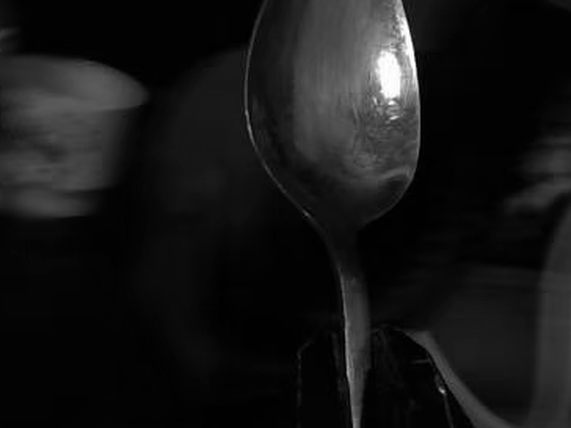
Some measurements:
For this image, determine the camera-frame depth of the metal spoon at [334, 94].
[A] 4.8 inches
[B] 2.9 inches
A
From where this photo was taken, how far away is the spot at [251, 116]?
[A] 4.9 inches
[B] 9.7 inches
A
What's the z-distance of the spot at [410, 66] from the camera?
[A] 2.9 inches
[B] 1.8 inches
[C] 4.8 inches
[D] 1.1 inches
C
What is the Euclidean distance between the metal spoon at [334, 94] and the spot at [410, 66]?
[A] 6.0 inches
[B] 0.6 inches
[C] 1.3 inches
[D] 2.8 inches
B
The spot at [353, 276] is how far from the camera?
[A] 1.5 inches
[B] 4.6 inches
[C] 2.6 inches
B
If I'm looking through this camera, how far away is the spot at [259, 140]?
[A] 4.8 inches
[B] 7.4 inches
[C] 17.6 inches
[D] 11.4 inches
A
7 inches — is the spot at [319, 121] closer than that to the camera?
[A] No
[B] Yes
B
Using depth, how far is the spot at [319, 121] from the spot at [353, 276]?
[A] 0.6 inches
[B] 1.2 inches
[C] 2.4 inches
B
